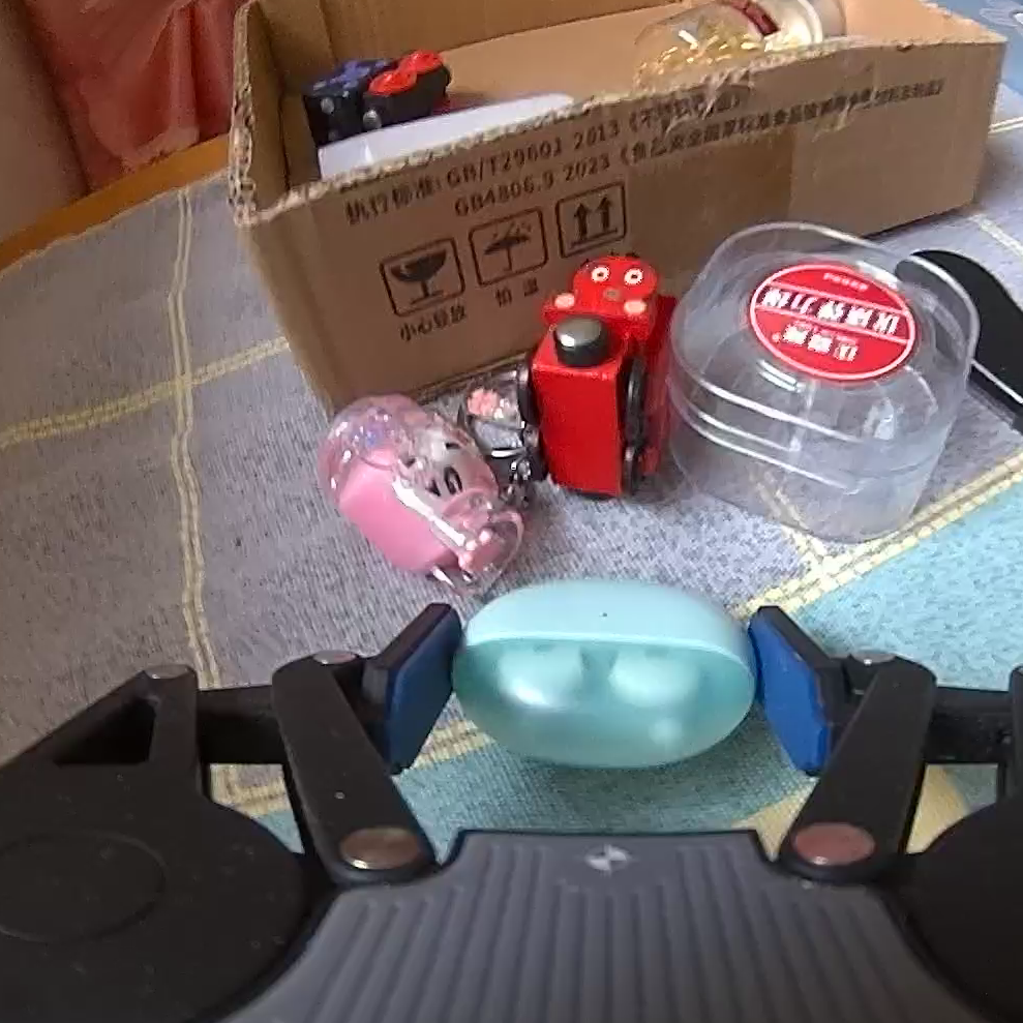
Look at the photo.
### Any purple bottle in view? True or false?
False.

### length the teal case please
5.4 cm.

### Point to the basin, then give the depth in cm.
Not visible.

